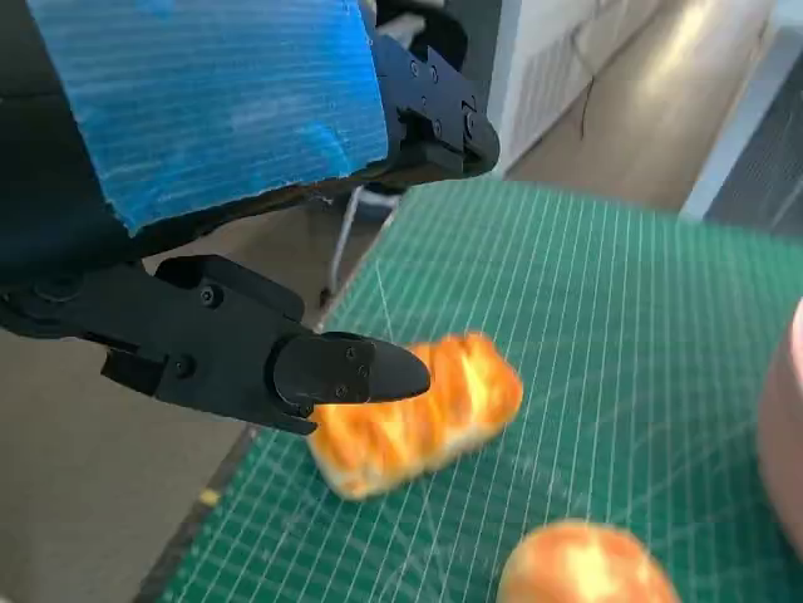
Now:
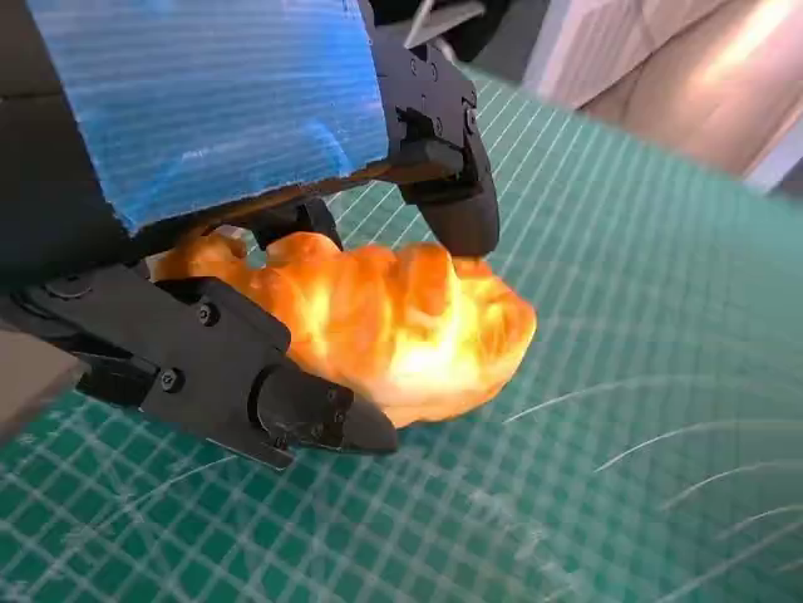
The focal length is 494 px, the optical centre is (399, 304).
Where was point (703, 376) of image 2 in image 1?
[652, 362]
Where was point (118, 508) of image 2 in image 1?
[300, 515]
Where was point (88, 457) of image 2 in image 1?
[273, 490]
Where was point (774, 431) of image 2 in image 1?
[706, 389]
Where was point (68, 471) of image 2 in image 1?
[265, 500]
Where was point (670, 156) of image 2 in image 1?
[606, 202]
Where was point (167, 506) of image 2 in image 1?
[328, 509]
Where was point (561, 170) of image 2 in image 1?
[527, 233]
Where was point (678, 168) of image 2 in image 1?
[613, 211]
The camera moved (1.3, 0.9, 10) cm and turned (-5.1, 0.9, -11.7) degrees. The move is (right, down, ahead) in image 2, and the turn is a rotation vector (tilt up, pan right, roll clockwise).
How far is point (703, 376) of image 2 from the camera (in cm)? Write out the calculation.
Same point in image 1: (652, 362)
Lens distortion: small
Corrected for the turn = (652, 362) rotated by (5.1, -0.9, 11.7) degrees = (627, 366)
Shift in x = 627 - 703 = -76 px
Pixels from centre = 627 - 399 = 228 px
Depth = (focal length * move right - pixels from centre * move ahead) / shift = (494 * 1.3 - 228 * 10) / (-76) = (642.2 - 2280) / (-76) = -1637.8 / (-76) = 21.6 cm
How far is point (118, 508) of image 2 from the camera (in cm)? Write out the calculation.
Same point in image 1: (300, 515)
Lens distortion: small
Corrected for the turn = (300, 515) rotated by (5.1, -0.9, 11.7) degrees = (260, 442)
Shift in x = 260 - 118 = 142 px
Pixels from centre = 260 - 399 = -139 px
Depth = (focal length * move right - pixels from centre * move ahead) / shift = (494 * 1.3 - (-139) * 10) / 142 = (642.2 - (-1390)) / 142 = 2032.2 / 142 = 14.3 cm
